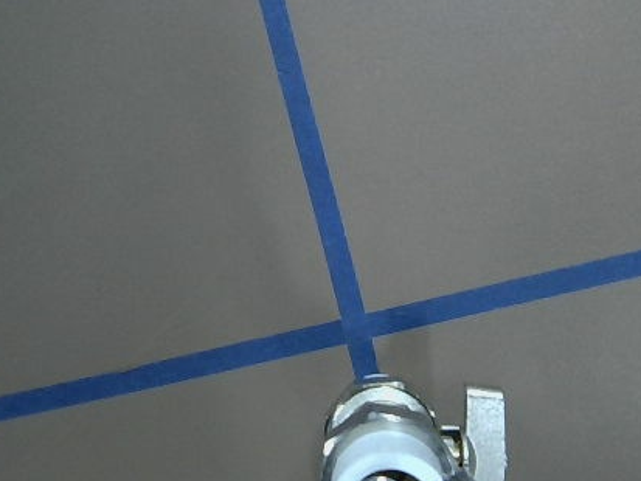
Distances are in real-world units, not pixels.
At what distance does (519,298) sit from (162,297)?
0.470ft

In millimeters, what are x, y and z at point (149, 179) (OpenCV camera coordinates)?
(-69, -25, 292)

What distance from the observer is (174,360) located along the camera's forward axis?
0.964ft

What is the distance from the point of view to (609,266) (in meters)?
0.279

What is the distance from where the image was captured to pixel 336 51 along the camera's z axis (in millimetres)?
284

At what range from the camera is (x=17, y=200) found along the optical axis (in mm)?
296

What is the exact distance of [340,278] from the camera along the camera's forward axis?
287 millimetres

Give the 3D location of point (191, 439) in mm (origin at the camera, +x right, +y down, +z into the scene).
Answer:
(-52, 81, 295)

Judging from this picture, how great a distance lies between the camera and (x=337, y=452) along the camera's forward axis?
20.7 centimetres

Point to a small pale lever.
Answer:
(486, 416)

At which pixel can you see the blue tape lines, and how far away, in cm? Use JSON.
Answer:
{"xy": [308, 143], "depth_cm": 28.6}

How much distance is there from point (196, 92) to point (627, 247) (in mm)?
182

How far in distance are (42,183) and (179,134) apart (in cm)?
6.1

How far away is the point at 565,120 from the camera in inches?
10.97

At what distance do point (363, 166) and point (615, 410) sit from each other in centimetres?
13.8

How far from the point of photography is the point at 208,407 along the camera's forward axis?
0.963 feet
